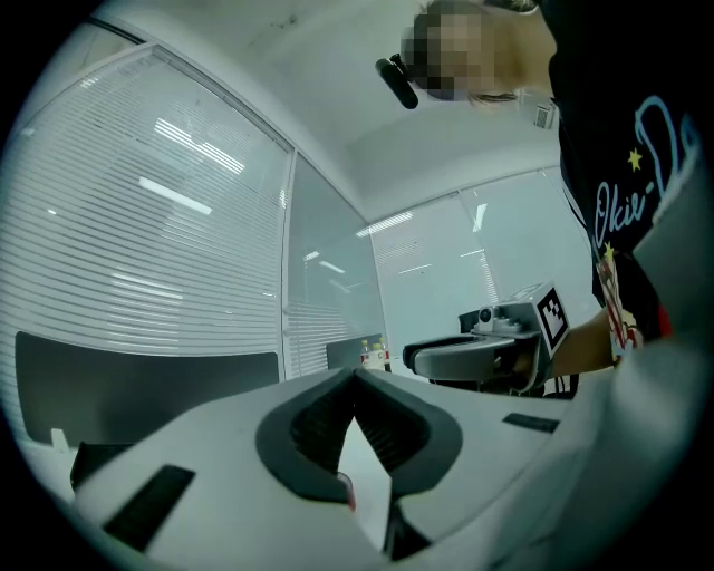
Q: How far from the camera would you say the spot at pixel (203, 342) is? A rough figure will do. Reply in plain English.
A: About 39 centimetres.
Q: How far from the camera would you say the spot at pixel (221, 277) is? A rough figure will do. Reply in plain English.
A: About 50 centimetres.
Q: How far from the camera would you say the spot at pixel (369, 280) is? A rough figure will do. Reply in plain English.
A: About 163 centimetres.
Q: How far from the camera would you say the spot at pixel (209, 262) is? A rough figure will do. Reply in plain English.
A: About 47 centimetres.
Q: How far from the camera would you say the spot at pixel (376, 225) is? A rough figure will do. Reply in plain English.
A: About 200 centimetres.
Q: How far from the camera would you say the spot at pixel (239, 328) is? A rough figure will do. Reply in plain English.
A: About 51 centimetres.
